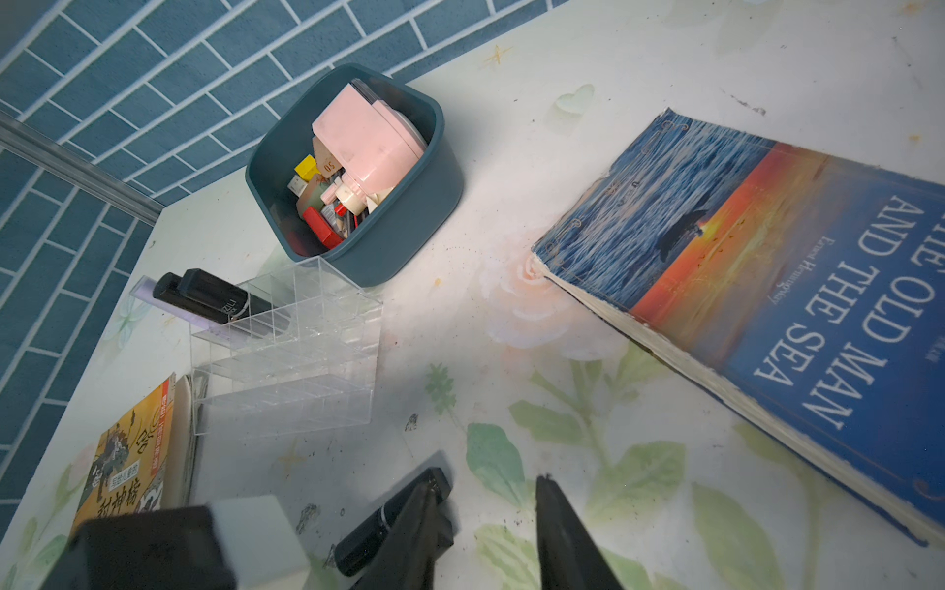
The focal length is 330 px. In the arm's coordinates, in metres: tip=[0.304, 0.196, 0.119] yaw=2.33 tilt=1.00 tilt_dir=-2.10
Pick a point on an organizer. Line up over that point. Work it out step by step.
Organizer: at (277, 396)
Spot straight below the gripper: (560, 494)
Error right in the picture ≈ -0.245 m
Error up in the picture ≈ 0.071 m
Picture right, in the arm's axes = (cos(yaw), sin(yaw)) = (cos(2.33), sin(2.33)) = (-0.688, 0.725)
Picture up, in the arm's axes = (-sin(yaw), cos(yaw)) = (-0.725, -0.688)
Move = error right × picture right + error up × picture up = -0.245 × (-0.688, 0.725) + 0.071 × (-0.725, -0.688) = (0.117, -0.226) m
New position = tip + move = (0.304, 0.196) + (0.117, -0.226) = (0.421, -0.030) m
Length of the move = √(0.117² + (-0.226)²) = 0.254 m
Lined up already (within 0.02 m)? 0.254 ≥ 0.02, so no
